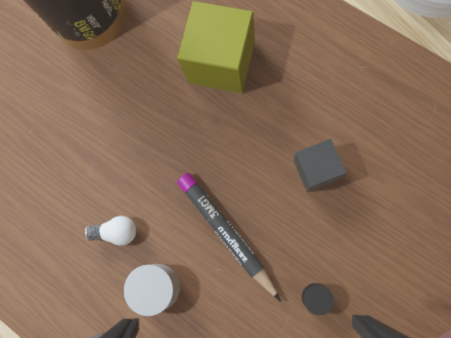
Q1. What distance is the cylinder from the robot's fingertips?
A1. The fingertips are 16.4 cm from the cylinder.

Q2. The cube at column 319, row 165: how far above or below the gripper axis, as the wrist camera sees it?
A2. You need 5.1 cm up.

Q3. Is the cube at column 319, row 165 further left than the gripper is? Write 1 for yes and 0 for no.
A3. 0

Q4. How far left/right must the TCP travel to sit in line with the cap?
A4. Close to 6.1 cm right.

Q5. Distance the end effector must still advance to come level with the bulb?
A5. About 16.7 cm, forward only.

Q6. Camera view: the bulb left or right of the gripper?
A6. Going by the photo, left.

